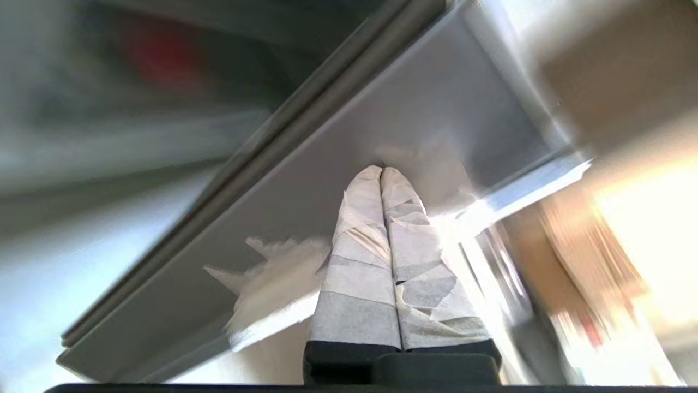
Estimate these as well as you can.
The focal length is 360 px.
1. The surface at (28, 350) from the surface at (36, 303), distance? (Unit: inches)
6.2 in
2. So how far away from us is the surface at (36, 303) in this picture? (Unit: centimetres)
45.2 cm
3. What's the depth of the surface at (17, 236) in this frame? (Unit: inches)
14.4 in
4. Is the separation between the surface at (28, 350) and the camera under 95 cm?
Yes
